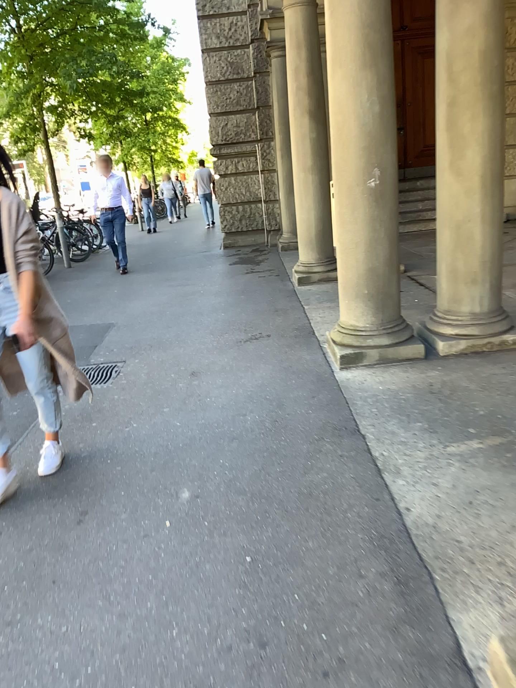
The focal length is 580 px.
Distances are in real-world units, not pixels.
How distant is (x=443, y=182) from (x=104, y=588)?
312 centimetres

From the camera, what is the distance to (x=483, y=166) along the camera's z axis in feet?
11.5

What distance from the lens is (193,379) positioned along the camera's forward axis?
4.05 metres

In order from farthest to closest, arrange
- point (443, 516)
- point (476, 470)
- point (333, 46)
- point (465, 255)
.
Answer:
point (465, 255), point (333, 46), point (476, 470), point (443, 516)

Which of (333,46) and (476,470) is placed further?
(333,46)

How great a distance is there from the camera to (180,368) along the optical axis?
430 cm

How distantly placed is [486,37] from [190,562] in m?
3.28

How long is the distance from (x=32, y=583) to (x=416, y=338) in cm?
273

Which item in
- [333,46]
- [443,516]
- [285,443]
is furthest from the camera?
[333,46]

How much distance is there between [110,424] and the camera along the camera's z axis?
345cm

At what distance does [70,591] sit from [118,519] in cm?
43

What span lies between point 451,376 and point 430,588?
184 cm

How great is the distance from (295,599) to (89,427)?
198cm

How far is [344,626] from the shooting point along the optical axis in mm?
1721

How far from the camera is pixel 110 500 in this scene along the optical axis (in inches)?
101

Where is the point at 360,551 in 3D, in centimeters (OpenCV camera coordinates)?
(36, 74, 204)

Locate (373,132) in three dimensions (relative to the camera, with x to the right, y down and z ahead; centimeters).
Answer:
(71, -130, 355)

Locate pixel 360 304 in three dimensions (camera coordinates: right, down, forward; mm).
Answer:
(675, -256, 3842)

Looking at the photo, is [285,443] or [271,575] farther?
[285,443]

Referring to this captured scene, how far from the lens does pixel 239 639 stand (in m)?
1.72

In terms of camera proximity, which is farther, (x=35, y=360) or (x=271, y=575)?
(x=35, y=360)

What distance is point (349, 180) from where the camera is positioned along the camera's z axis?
3590mm

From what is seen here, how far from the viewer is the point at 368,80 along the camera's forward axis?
11.2 feet
